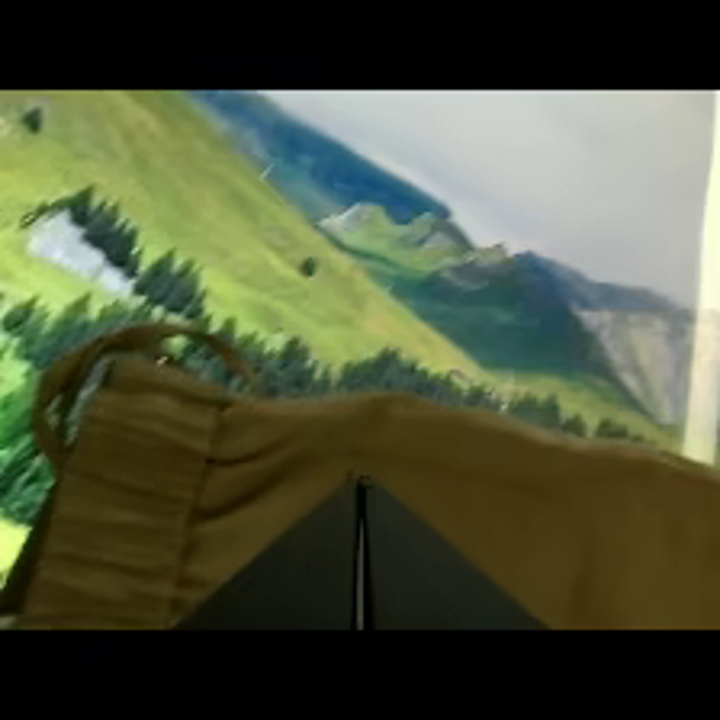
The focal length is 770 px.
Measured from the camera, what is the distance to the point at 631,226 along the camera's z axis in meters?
0.611

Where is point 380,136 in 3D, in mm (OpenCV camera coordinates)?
(32, -166, 543)

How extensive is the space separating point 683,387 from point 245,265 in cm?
33.5

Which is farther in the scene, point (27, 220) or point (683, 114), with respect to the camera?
point (683, 114)

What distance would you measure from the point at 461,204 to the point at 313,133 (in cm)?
11.6

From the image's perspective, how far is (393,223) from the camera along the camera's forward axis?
519 mm

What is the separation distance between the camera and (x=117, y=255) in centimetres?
43.3

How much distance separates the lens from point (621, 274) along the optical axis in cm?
58.7

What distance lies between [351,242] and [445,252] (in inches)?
2.76

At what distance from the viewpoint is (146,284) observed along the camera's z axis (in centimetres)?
43.4

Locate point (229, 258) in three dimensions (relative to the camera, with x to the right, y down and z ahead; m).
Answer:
(-0.063, -0.068, 0.459)

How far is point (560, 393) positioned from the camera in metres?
0.527

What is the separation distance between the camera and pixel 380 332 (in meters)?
0.486

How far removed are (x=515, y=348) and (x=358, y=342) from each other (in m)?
0.118

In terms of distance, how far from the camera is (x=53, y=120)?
0.447 m

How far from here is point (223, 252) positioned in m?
0.459

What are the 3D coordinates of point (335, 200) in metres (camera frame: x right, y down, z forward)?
(0.000, -0.113, 0.506)

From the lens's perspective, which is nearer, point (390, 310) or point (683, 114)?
point (390, 310)

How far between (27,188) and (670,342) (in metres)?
0.455

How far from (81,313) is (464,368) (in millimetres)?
239

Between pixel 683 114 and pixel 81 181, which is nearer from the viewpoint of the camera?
pixel 81 181
